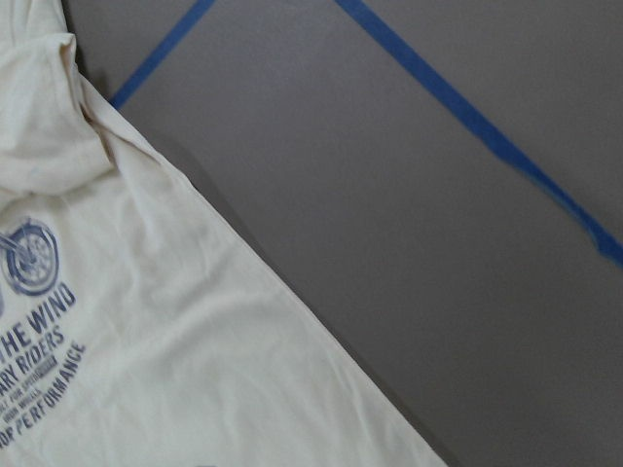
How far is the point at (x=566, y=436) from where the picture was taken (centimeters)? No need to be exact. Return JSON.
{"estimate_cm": 21}
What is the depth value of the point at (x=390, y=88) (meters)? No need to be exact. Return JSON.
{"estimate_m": 0.24}
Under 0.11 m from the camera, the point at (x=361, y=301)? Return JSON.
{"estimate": false}
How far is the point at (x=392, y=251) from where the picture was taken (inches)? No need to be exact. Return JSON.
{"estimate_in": 9}
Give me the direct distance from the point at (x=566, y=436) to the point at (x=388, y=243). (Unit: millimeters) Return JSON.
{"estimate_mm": 122}
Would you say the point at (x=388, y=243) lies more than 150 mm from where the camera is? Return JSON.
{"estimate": true}
